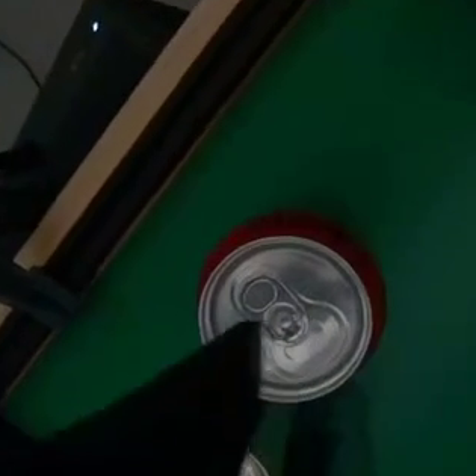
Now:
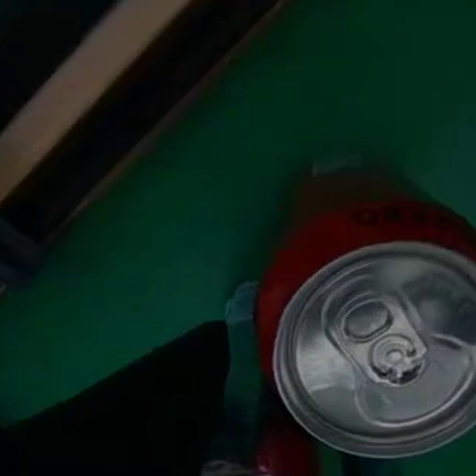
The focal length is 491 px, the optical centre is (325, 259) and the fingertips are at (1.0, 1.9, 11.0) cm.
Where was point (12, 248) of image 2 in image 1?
[56, 298]
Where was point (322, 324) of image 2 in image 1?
[233, 302]
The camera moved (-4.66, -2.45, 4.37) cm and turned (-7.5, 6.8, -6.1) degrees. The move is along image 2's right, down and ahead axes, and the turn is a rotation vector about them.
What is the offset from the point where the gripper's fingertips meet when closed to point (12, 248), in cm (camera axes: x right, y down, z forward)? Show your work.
In image 1: (56, 298)
Lens distortion: small
Corrected for the turn = (56, 298) rotated by (7.5, -6.8, 6.1) degrees = (-25, 200)
Parallax in y = 200 - 248 = -48 px
Pixels from centre = 200 - 259 = -59 px
Depth = (focal length * move down - pixels from centre * move ahead) / parallax = (491 * (-2.45) - (-59) * 4.37) / (-48) = (-1202.95 - (-257.83)) / (-48) = -945.12 / (-48) = 19.7 cm
Right of the camera = (x - centre x) * depth / focal length = (12 - 325) * 19.7 / 491 = -12.6 cm
Down from the camera = (y - centre y) * depth / focal length = (248 - 259) * 19.7 / 491 = -0.4 cm
From the fingertips = (right, down, depth) - fingertips = (-12.6, -0.4, 19.7) - (1.0, 1.9, 11.0) = (-13.6, -2.3, 8.7) cm
Would closing now pinch that exact spot? no
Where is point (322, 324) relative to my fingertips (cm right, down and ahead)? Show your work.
In image 1: (233, 302)
Lens distortion: small
Corrected for the turn = (233, 302) rotated by (7.5, -6.8, 6.1) degrees = (170, 224)
Parallax in x = 170 - 322 = -152 px
Pixels from centre = 170 - 325 = -155 px
Depth = (focal length * move right - pixels from centre * move ahead) / parallax = (491 * (-4.66) - (-155) * 4.37) / (-152) = (-2288.06 - (-677.35)) / (-152) = -1610.71 / (-152) = 10.6 cm
Right of the camera = (x - centre x) * depth / focal length = (322 - 325) * 10.6 / 491 = -0.1 cm
Down from the camera = (y - centre y) * depth / focal length = (324 - 259) * 10.6 / 491 = 1.4 cm
From the fingertips = (right, down, depth) - fingertips = (-0.1, 1.4, 10.6) - (1.0, 1.9, 11.0) = (-1.1, -0.5, -0.4) cm
Would closing now pinch that exact spot? yes
